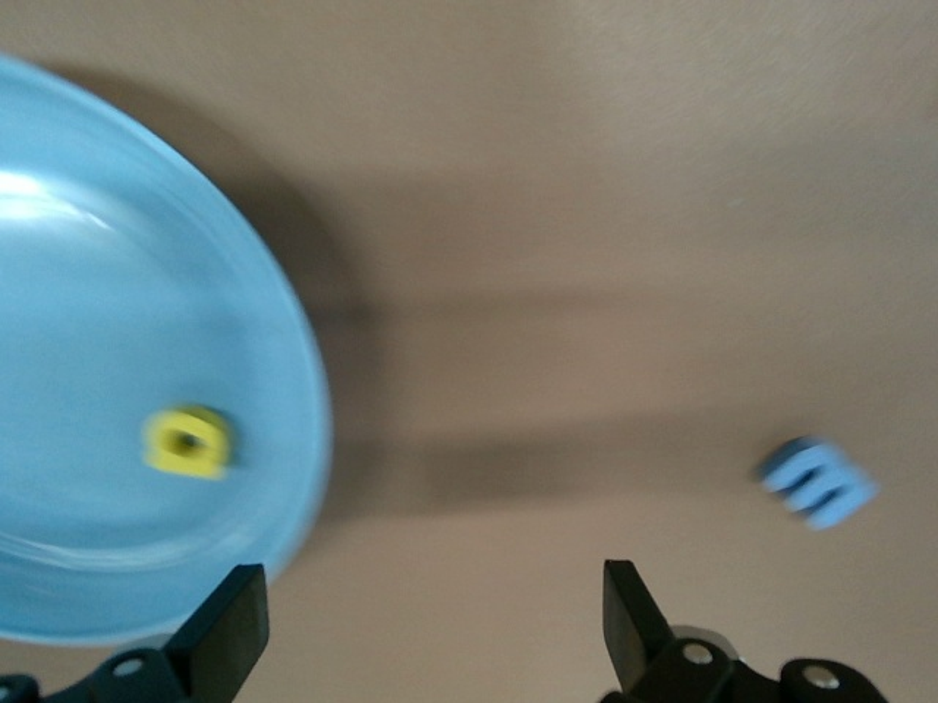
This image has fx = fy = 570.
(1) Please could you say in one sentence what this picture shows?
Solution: The picture shows a close view of a tan surface with a blue plate, two small letter-like pieces and the black fingers of a gripper.
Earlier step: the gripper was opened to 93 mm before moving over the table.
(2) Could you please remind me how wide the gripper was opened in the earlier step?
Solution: The gripper was opened to 93 mm.
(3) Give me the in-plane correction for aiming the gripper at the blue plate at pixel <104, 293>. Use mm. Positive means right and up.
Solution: (-109, 81)
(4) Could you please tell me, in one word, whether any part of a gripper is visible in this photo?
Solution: Yes
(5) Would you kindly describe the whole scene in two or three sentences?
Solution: A blue plate sits at the left on a plain tan surface, with a small yellow piece resting on it. A small blue piece shaped like a letter lies on the surface to the right. Two black gripper fingers reach in from the bottom edge, and soft shadows fall across the surface.
